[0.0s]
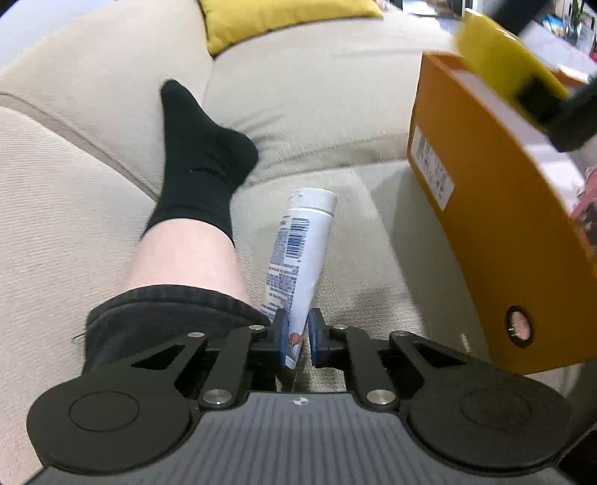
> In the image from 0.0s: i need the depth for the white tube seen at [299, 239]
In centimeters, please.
14.2 centimetres
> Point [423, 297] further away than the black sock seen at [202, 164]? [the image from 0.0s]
No
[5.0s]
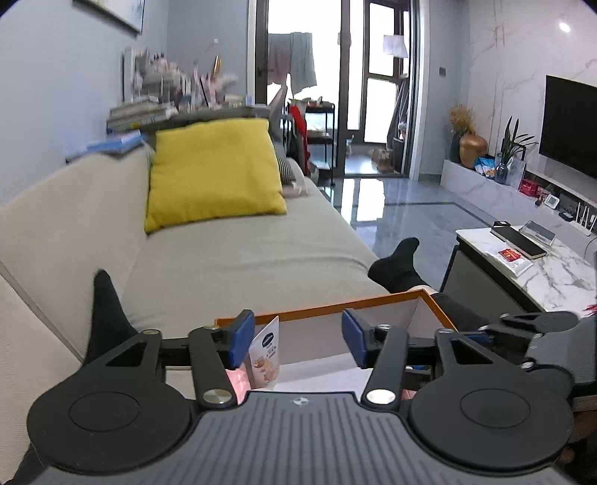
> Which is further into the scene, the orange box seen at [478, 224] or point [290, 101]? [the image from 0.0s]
Point [290, 101]
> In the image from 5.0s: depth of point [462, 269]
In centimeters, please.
75.1 centimetres
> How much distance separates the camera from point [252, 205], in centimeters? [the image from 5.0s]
75.1 centimetres
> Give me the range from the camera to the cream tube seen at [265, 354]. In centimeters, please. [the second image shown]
29.4 centimetres
